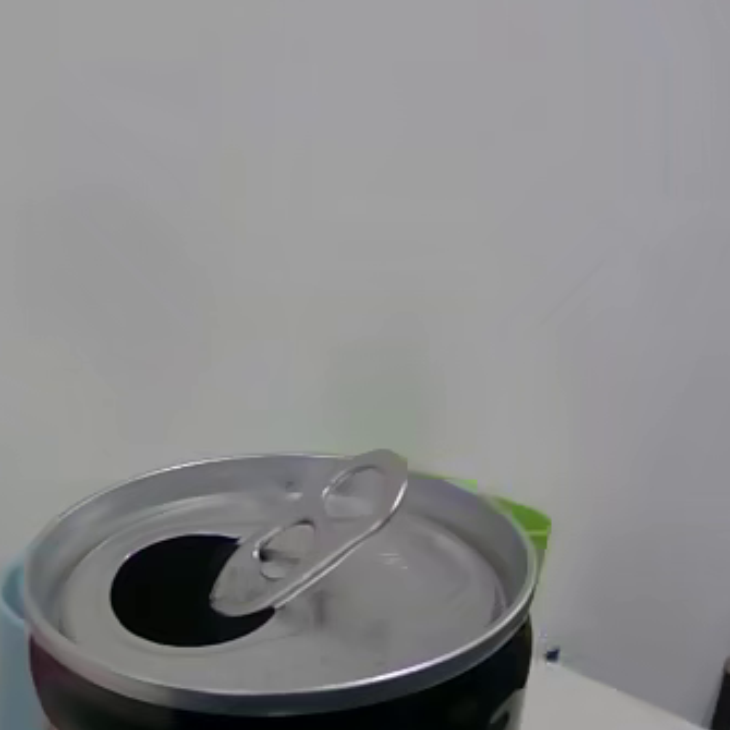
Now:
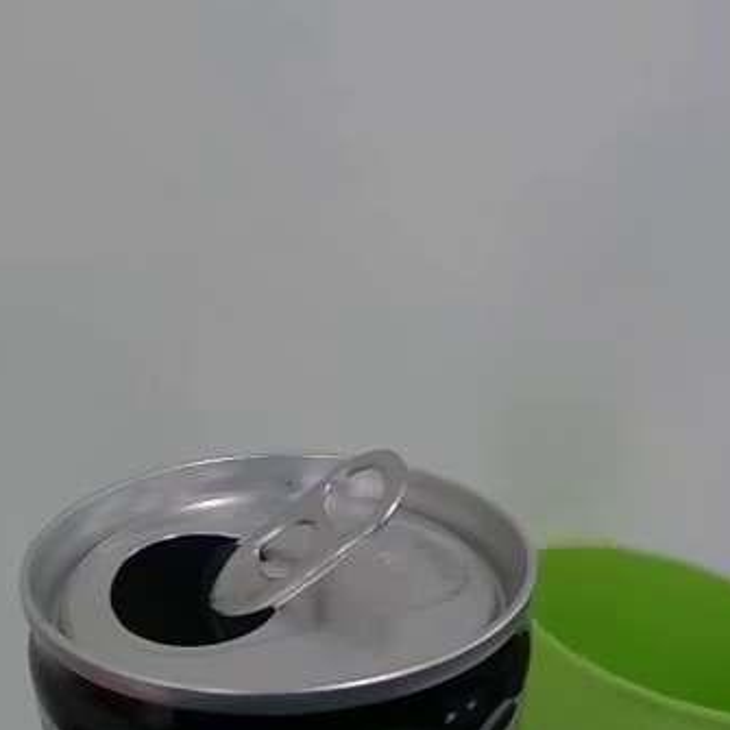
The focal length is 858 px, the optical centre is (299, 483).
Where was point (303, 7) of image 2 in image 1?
[227, 158]
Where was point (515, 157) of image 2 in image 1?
[345, 236]
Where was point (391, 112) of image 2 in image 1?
[273, 209]
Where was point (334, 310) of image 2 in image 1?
[246, 309]
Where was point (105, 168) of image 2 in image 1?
[133, 227]
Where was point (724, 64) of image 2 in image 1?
[471, 193]
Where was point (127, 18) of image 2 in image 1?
[146, 161]
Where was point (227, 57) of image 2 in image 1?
[190, 179]
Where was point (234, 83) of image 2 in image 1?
[193, 191]
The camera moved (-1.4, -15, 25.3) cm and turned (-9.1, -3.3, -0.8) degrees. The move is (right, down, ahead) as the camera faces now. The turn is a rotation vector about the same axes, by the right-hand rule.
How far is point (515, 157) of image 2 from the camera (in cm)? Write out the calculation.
Match in image 1: (345, 236)
Lens distortion: small
Without the rotation = (345, 236) rotated by (9.1, 3.3, 0.8) degrees = (404, 79)
Parallax in x = 404 - 515 = -111 px
Pixels from centre = 404 - 299 = 105 px
Depth = (focal length * move right - pixels from centre * move ahead) / parallax = (858 * (-1.4) - 105 * 25.3) / (-111) = (-1201.2 - 2656.5) / (-111) = -3857.7 / (-111) = 34.8 cm
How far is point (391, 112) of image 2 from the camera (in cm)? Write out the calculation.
Match in image 1: (273, 209)
Lens distortion: small
Without the rotation = (273, 209) rotated by (9.1, 3.3, 0.8) degrees = (328, 49)
Parallax in x = 328 - 391 = -63 px
Pixels from centre = 328 - 299 = 29 px
Depth = (focal length * move right - pixels from centre * move ahead) / parallax = (858 * (-1.4) - 29 * 25.3) / (-63) = (-1201.2 - 733.7) / (-63) = -1934.9 / (-63) = 30.7 cm
